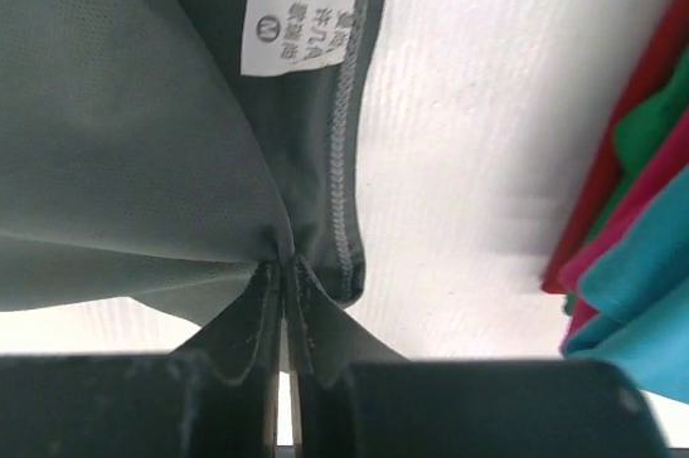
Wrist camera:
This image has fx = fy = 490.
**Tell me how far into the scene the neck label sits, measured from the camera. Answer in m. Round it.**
0.13m

